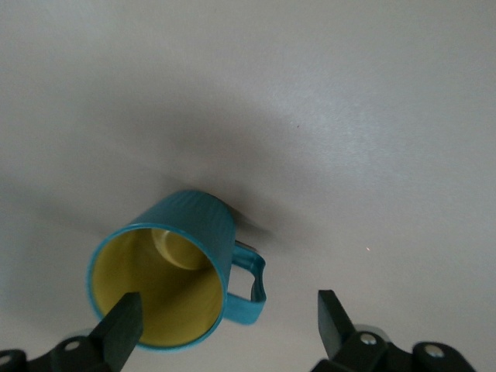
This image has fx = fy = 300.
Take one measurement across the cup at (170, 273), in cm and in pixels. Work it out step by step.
Real size ≈ 8.0 cm
Opposite edges: (134, 220), (211, 333)
Size in the image = √((211 - 134)² + (333 - 220)²) = 137 px
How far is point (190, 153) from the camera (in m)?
0.25
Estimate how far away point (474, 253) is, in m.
0.25
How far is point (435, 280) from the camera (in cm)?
25.6
